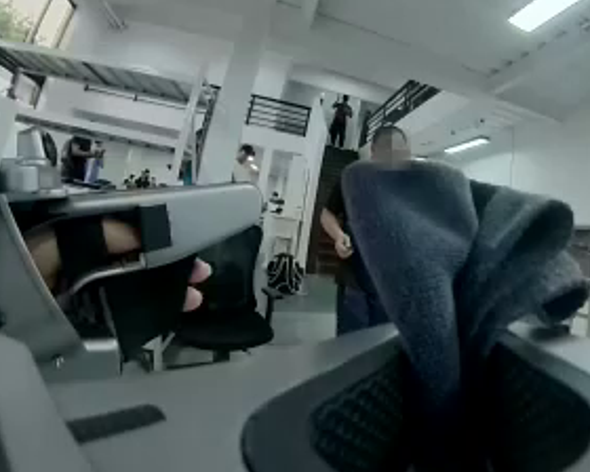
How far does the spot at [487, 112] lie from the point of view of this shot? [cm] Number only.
354.3
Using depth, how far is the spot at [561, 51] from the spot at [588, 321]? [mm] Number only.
2600
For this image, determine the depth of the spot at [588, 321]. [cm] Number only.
212.2
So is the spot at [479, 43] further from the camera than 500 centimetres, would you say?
nope
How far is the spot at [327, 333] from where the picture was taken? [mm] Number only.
2791
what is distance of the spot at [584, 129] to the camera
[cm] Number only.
241.9
